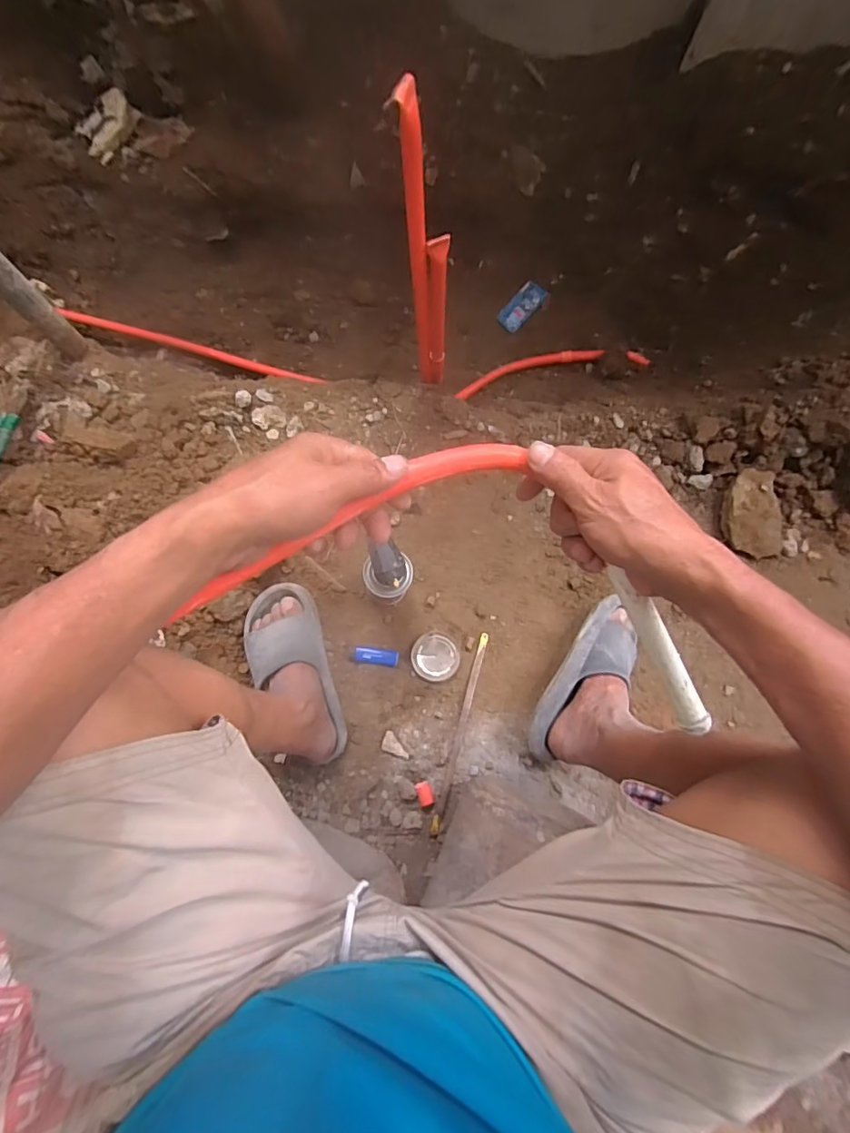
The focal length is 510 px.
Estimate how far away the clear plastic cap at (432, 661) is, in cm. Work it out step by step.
Edges: (435, 632), (435, 684)
Physical size ≈ 8.1 cm
Apparent size = 684 − 632 = 52 px
Depth = focal length × physical size ÷ apparent size = 510 × 8.1 ÷ 52 = 79.4 cm
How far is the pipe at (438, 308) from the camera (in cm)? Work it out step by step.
Edges: (438, 236), (438, 383)
Physical size ≈ 21.9 cm
Apparent size = 383 − 236 = 147 px
Depth = focal length × physical size ÷ apparent size = 510 × 21.9 ÷ 147 = 76.0 cm
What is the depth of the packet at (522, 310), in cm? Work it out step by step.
Edges: (541, 287), (502, 327)
Physical size ≈ 12.6 cm
Apparent size = √((541 − 502)² + (327 − 287)²) = 56 px
Depth = focal length × physical size ÷ apparent size = 510 × 12.6 ÷ 56 = 114.8 cm
